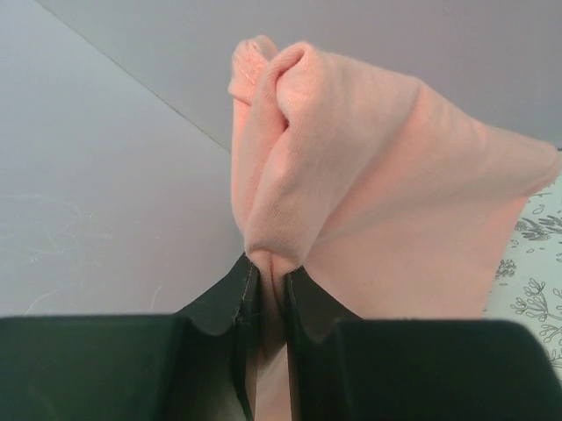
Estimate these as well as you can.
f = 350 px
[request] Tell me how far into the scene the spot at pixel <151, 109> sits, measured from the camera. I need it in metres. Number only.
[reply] 0.427
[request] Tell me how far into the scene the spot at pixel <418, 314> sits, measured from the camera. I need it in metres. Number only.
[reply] 0.168
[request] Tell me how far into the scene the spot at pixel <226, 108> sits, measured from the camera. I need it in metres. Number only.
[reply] 0.427
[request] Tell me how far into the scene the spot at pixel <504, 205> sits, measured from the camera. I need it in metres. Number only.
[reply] 0.177
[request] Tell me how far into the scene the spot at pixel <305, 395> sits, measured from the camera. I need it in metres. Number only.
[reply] 0.066
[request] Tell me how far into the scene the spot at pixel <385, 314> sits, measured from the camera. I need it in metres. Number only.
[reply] 0.161
